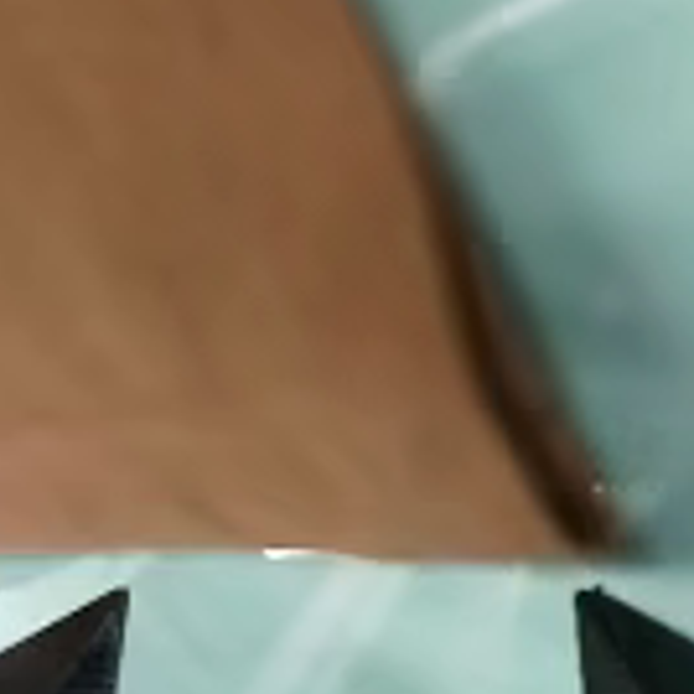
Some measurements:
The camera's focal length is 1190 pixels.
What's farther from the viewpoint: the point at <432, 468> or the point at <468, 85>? The point at <432, 468>
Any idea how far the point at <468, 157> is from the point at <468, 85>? 0.9 centimetres
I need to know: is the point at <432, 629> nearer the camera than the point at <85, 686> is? No
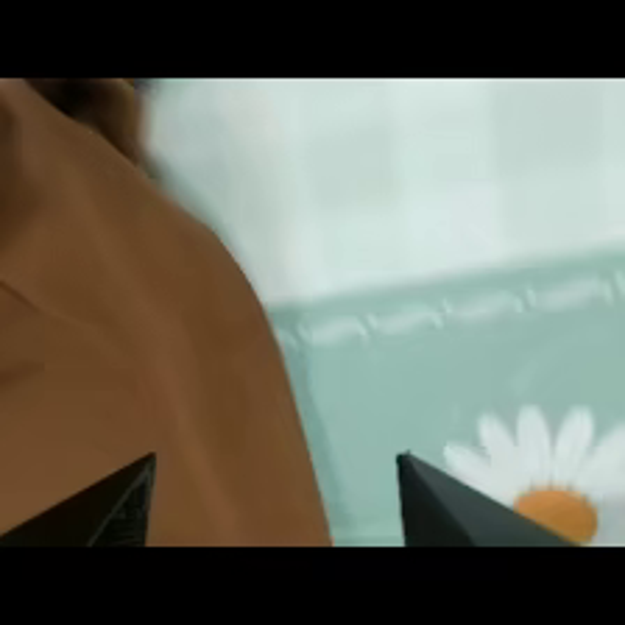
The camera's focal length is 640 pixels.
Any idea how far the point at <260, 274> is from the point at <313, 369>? 5.6 centimetres
